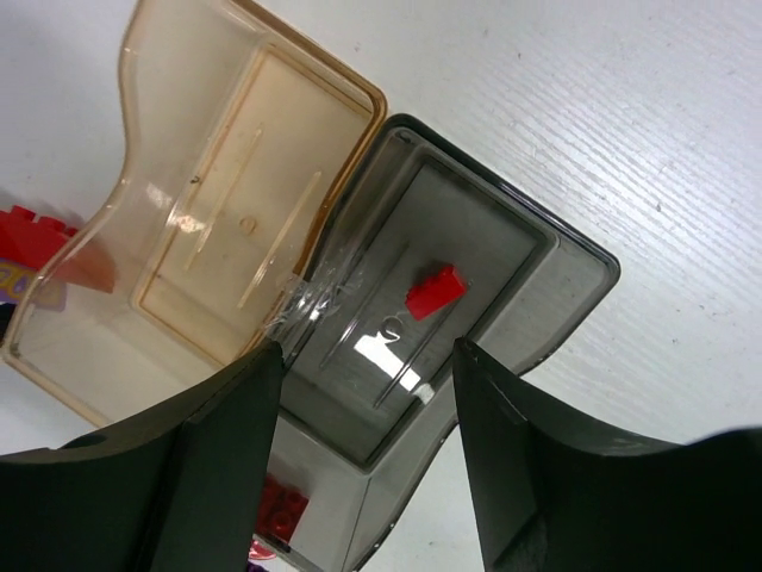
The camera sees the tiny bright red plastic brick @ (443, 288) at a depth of 19.0 centimeters.
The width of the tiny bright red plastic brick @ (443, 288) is 1.3 centimeters.
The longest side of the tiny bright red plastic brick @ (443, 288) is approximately 2.4 centimeters.
